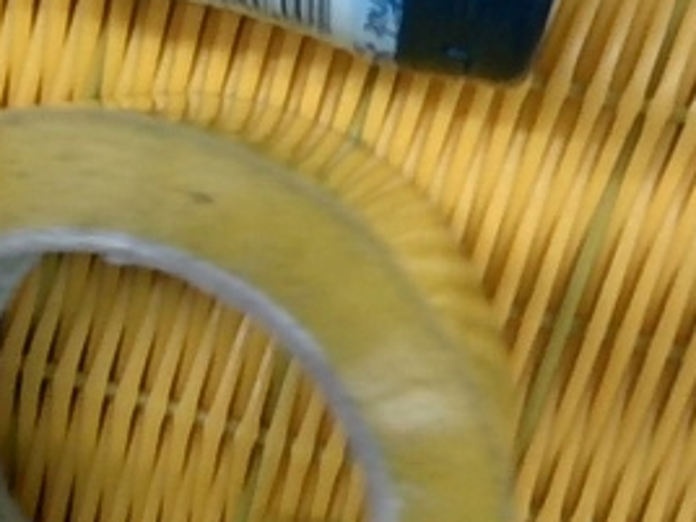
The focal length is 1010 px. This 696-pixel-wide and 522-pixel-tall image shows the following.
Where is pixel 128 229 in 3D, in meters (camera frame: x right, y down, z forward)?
(-0.026, -0.004, 0.121)

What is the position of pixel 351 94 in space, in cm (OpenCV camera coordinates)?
(0.1, -2.7, 16.6)

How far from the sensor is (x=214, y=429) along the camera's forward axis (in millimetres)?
182

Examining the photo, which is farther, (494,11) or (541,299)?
(541,299)

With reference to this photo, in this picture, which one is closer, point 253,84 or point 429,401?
point 429,401

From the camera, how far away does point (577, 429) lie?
172 mm

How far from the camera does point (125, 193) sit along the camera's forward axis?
12.0 cm

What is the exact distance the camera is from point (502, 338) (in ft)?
0.555

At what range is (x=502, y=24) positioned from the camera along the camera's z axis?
12.1 cm

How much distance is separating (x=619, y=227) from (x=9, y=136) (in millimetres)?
96

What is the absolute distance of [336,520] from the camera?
0.183m

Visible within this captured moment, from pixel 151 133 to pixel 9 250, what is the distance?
0.078ft

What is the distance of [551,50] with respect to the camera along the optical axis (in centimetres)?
16.2

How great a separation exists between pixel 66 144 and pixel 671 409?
10.7 centimetres

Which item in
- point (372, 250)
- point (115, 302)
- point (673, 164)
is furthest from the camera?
point (115, 302)

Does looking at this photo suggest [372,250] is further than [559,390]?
No

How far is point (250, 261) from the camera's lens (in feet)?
0.392

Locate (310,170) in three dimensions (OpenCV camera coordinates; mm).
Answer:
(-6, -14, 156)

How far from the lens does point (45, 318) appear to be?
184 millimetres

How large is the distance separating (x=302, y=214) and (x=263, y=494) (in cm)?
8.1

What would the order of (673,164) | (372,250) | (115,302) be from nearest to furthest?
(372,250), (673,164), (115,302)

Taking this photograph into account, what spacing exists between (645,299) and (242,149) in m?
0.080
